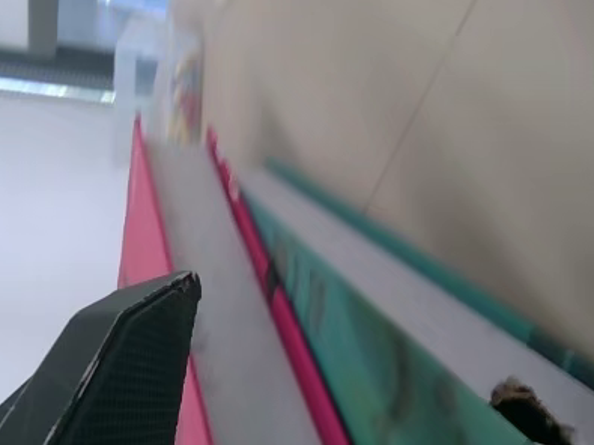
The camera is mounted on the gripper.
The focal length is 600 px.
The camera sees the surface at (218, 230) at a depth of 210 millimeters.
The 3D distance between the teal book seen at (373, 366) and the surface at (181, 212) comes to 113 millimeters.
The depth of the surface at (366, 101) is 190 millimeters.
